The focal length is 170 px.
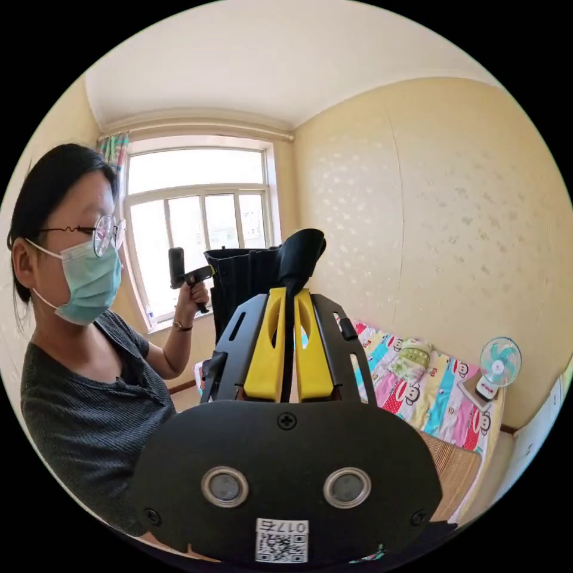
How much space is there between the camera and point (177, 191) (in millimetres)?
1239

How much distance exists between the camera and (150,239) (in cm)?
122.9

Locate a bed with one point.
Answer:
[438, 388]

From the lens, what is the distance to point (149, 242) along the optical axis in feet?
4.036

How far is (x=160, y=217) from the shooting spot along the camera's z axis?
48.59 inches

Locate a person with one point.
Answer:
(83, 358)

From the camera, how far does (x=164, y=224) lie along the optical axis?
4.186 feet
